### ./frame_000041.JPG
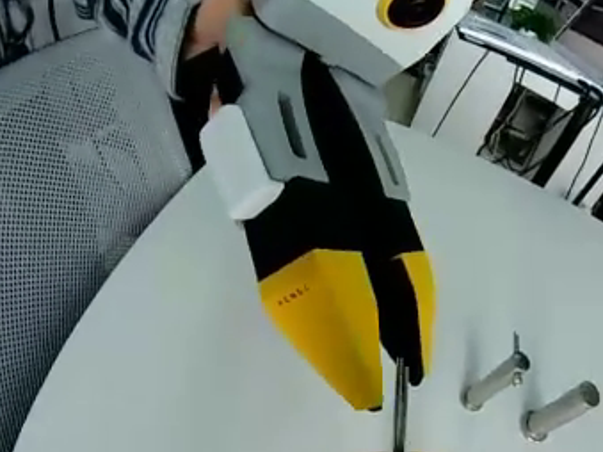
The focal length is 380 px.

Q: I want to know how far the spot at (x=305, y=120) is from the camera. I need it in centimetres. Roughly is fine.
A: 12 cm
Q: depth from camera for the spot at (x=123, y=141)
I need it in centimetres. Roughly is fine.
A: 28 cm
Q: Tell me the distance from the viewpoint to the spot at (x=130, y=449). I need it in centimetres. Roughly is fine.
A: 17 cm
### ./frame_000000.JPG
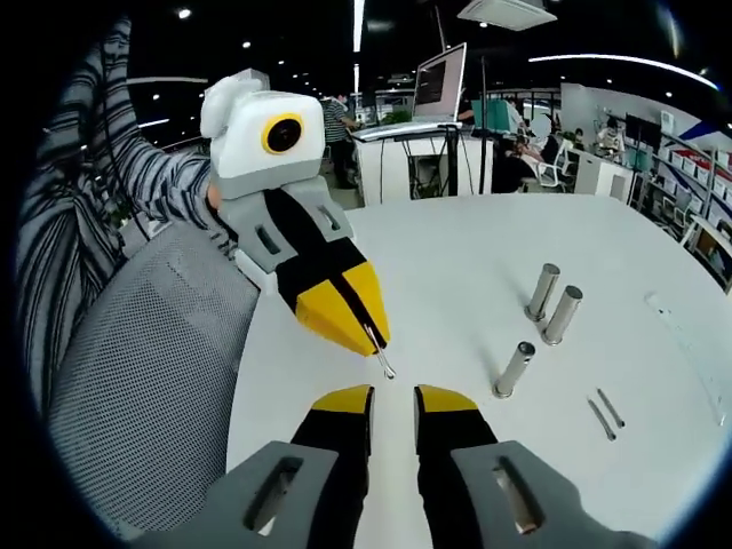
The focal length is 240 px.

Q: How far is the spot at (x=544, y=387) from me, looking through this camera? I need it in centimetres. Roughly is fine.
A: 16 cm
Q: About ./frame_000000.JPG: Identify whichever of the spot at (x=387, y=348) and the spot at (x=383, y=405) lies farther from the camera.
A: the spot at (x=387, y=348)
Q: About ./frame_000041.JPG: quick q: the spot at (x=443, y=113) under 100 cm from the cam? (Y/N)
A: N
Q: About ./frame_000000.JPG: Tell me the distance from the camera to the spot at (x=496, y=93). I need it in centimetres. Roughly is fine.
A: 351 cm
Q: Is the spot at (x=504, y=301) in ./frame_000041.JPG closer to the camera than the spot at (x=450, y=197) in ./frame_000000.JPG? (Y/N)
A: Y
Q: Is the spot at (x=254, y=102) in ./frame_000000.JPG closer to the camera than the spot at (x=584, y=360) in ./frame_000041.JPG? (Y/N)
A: Y
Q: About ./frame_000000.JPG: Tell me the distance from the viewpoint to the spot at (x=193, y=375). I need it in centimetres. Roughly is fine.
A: 18 cm
